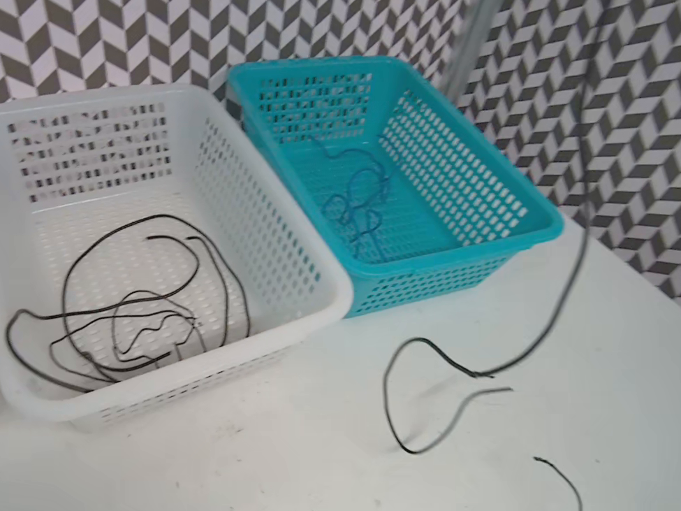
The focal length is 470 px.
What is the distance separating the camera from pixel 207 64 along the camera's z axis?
59.4cm

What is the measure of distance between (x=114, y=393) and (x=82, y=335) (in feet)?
0.52

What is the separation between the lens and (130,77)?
541mm

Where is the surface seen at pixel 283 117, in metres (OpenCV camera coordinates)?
(-0.082, -0.172, 0.675)

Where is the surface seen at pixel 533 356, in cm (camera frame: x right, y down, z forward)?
(20.9, 11.0, 56.5)

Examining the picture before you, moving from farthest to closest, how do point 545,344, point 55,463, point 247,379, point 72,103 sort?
point 545,344 → point 72,103 → point 247,379 → point 55,463

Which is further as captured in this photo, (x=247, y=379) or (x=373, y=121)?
(x=373, y=121)

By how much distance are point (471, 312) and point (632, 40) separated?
1.286ft

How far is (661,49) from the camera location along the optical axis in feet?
2.27

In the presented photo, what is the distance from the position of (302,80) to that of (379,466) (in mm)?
470

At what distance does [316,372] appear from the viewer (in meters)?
0.46

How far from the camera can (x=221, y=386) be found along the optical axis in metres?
0.42

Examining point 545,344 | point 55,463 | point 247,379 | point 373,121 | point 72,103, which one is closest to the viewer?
point 55,463

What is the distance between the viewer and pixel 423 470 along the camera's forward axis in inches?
16.54

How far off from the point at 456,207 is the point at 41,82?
49.8cm

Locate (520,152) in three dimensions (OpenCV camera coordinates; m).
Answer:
(0.279, -0.146, 0.857)

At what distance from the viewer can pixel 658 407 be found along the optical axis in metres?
0.56

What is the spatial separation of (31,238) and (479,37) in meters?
0.73

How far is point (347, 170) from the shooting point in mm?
710

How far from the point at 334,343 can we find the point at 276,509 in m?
0.18

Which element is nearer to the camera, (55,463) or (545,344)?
(55,463)

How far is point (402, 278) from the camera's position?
1.563 feet
